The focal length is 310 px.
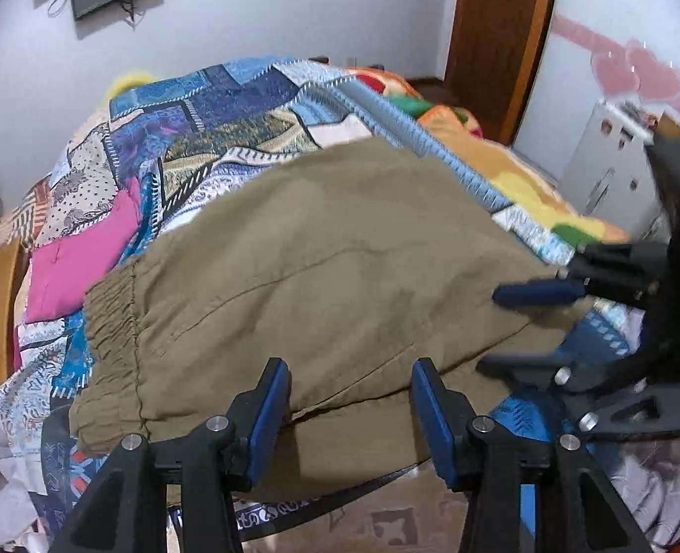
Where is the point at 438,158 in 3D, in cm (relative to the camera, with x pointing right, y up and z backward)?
(12.5, 15.3, -35.6)

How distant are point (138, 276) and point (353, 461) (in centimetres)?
17.0

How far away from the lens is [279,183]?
20.6cm

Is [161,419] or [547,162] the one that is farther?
[547,162]

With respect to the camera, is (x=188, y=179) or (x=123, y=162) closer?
(x=188, y=179)

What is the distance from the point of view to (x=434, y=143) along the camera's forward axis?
40.9 centimetres

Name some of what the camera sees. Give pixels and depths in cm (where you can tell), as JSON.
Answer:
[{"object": "pink garment", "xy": [76, 273]}, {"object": "patchwork quilt", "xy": [230, 114], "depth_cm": 51.5}, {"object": "white appliance", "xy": [610, 164]}]

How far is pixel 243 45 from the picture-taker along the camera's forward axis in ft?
3.751

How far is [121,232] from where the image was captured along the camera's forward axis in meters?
0.315

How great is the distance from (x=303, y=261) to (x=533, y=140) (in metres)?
1.504

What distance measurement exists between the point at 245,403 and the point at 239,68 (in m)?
0.774

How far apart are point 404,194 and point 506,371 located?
179 mm

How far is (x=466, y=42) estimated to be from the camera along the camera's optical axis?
5.203 feet

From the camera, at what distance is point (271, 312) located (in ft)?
0.471

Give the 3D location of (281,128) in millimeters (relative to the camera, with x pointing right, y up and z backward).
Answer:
(-88, 221, -410)

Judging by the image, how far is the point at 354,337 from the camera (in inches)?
5.22

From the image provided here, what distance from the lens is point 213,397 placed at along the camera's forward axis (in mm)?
123
